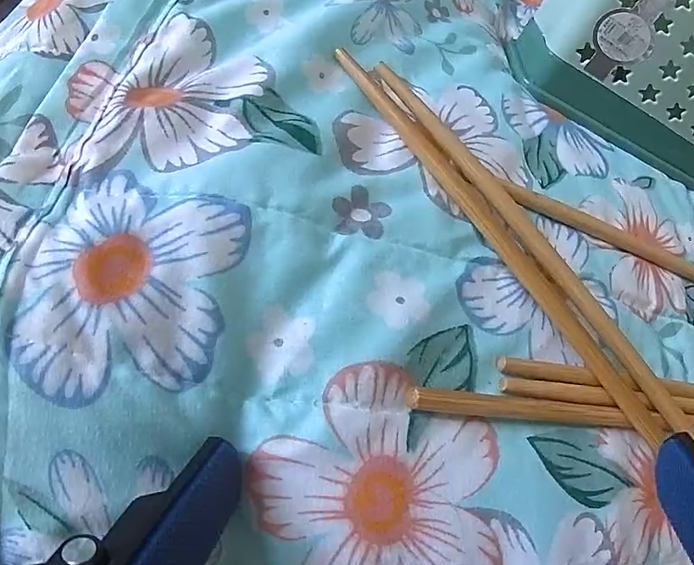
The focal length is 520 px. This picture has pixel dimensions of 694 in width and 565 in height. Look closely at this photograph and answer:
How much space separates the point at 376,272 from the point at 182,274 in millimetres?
53

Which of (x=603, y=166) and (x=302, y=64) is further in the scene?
(x=603, y=166)

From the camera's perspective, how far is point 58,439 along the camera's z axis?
0.310 ft

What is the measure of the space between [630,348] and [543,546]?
76 millimetres

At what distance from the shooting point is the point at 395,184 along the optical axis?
0.161 meters

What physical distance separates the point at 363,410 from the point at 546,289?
75 millimetres

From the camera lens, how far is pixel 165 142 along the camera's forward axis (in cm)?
14.5

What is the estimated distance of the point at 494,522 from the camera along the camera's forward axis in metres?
0.119

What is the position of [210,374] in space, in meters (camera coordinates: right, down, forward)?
(-0.031, 0.020, 0.114)

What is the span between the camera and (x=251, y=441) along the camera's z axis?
111 millimetres

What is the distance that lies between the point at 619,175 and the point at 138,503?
0.729 ft

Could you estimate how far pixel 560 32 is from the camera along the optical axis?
0.667 feet

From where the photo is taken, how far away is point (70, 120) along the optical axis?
139 millimetres

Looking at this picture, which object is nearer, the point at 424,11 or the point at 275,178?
the point at 275,178

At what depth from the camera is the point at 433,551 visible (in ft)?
0.366

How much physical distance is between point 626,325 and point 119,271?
0.549 feet

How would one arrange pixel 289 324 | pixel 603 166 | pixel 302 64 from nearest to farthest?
pixel 289 324 → pixel 302 64 → pixel 603 166

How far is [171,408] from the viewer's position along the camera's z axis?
10.7 centimetres

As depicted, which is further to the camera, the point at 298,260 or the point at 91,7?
the point at 91,7

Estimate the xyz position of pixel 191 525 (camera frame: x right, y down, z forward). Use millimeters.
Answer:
(-30, 43, 85)

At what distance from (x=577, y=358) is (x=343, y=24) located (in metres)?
0.148

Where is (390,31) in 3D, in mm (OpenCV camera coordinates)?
(14, -103, 196)

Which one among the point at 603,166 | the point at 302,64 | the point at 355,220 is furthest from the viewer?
the point at 603,166
